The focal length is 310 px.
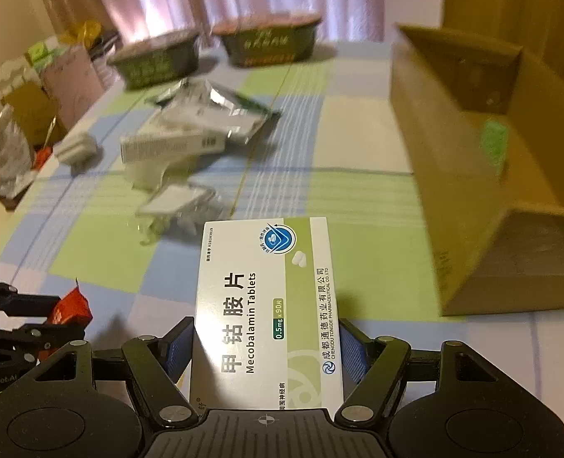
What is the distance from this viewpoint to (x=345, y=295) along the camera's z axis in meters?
0.247

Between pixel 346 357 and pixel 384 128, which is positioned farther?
pixel 384 128

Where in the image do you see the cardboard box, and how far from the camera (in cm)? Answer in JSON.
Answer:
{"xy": [487, 178], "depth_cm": 14.5}

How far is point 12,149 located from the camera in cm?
82.6

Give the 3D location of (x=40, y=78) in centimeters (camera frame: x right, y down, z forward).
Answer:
(-88.1, -58.7, 79.7)

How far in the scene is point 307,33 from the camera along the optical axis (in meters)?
0.487

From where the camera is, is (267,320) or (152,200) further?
(152,200)

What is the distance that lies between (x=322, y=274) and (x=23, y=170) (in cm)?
125.4

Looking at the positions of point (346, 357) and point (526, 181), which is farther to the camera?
point (526, 181)

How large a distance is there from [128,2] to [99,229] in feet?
5.060

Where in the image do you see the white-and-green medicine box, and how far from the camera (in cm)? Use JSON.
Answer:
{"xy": [267, 311], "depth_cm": 13.0}

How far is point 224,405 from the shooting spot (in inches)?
4.27

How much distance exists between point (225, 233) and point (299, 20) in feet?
1.626

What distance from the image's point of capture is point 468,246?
17.5 cm

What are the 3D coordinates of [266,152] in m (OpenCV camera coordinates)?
(-0.019, -0.094, 0.373)

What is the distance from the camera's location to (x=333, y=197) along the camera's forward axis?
316mm

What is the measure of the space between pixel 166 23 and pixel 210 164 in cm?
138.3

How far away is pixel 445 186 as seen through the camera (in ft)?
0.705

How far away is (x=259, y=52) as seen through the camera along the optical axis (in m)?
0.512
